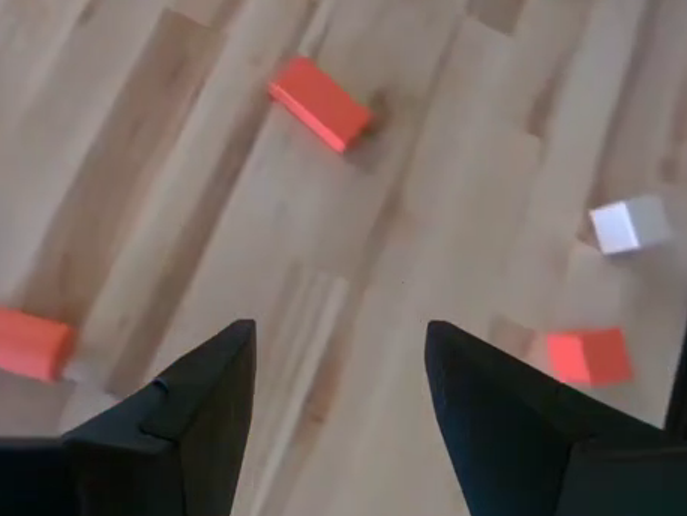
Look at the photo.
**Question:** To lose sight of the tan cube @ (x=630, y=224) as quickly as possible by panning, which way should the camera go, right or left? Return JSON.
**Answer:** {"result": "left"}

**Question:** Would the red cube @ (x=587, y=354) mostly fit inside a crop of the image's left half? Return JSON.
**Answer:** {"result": "no"}

